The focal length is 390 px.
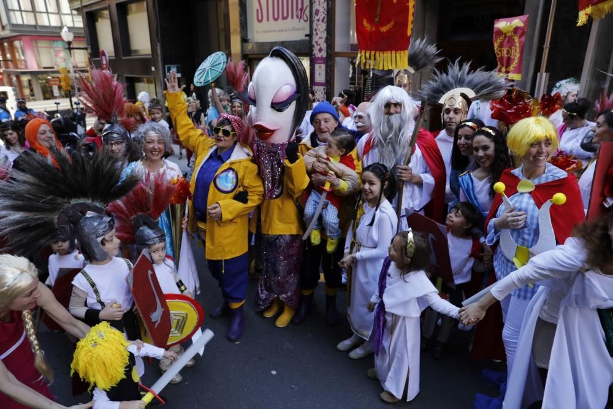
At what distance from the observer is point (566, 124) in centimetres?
460

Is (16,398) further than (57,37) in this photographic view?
No

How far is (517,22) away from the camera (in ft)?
16.8

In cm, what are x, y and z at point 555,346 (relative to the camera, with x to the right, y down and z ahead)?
(127, 72, 198)

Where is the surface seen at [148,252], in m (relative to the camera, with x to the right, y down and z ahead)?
(-1.06, 0.32, 2.60)

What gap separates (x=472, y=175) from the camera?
3.07 meters

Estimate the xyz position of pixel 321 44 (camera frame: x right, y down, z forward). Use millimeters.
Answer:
(352, -3751, 9109)

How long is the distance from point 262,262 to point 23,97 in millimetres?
36937

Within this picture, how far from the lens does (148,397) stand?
176 cm

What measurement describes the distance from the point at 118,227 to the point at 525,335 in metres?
2.66

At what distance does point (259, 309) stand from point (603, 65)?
253 inches

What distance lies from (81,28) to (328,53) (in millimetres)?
34636

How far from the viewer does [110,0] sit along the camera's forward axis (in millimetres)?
16578

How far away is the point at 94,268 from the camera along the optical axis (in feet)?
7.68

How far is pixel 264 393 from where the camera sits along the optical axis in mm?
2859

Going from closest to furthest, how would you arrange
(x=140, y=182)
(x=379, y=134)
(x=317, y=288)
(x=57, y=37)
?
(x=140, y=182) < (x=379, y=134) < (x=317, y=288) < (x=57, y=37)

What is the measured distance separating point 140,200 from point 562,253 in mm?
2540

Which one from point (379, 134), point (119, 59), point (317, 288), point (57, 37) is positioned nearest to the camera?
point (379, 134)

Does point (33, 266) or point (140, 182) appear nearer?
point (33, 266)

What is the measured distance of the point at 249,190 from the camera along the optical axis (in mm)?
3182

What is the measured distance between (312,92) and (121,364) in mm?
8517

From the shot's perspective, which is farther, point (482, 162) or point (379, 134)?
point (379, 134)

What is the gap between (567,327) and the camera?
1946mm
